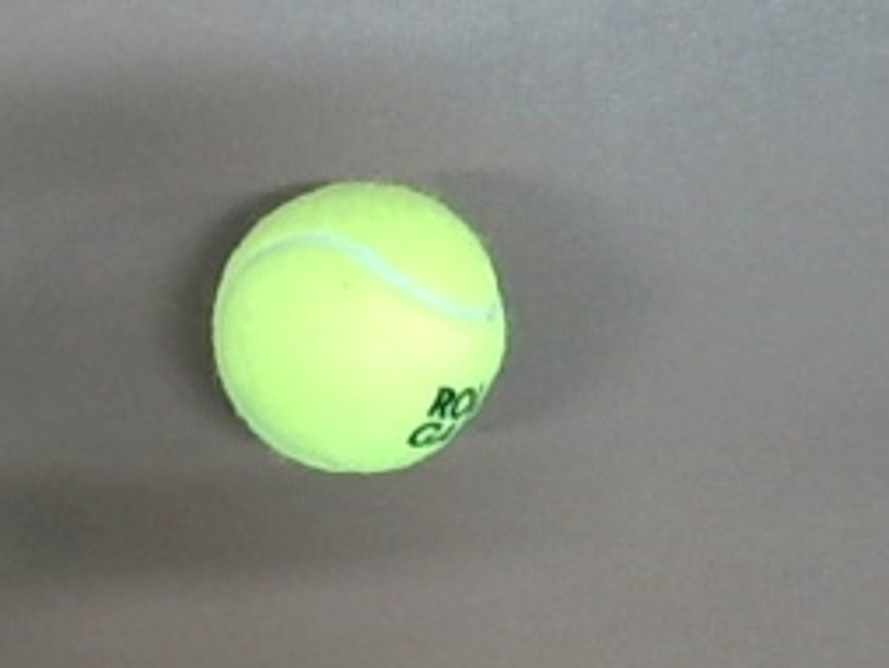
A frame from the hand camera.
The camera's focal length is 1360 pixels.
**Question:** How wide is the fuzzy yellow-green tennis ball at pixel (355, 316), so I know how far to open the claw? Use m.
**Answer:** My estimate is 0.066 m.

